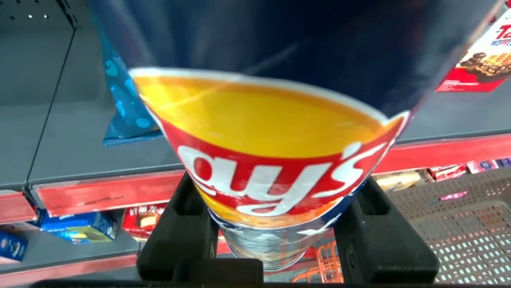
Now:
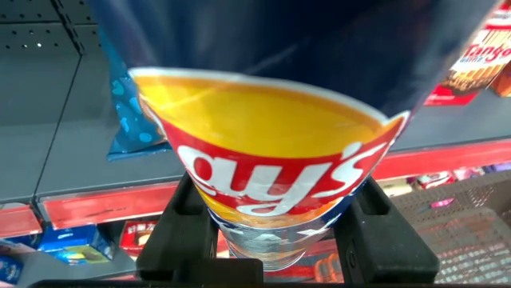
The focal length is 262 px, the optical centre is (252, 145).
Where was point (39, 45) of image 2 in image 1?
[30, 16]
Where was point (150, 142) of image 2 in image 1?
[148, 128]
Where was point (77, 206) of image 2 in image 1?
[73, 193]
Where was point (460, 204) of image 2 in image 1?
[473, 196]
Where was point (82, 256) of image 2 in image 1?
[84, 236]
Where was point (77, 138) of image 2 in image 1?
[71, 120]
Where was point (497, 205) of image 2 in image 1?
[510, 199]
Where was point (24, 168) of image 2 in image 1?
[16, 152]
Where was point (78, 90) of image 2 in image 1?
[72, 68]
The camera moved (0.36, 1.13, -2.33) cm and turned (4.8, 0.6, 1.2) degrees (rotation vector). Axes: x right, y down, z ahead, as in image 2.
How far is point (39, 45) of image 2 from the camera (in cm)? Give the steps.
Same point in image 1: (30, 16)
Lens distortion: small
With the camera's turn undone = (30, 16) rotated by (-4.8, -0.6, -1.2) degrees = (31, 46)
Shift in x = 31 - 39 = -8 px, too small to triangulate
Depth by eye: about 42.7 cm
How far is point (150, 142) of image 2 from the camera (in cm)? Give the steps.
Same point in image 1: (148, 128)
Lens distortion: small
With the camera's turn undone = (148, 128) rotated by (-4.8, -0.6, -1.2) degrees = (145, 152)
Shift in y = 152 - 142 = 10 px
Pixels from centre = 152 - 145 = 7 px
Depth = (focal length * move down - pixels from centre * move ahead) / shift = (262 * 1.13 - 7 * (-2.33)) / 10 = (296.06 - (-16.31)) / 10 = 312.37 / 10 = 31.2 cm
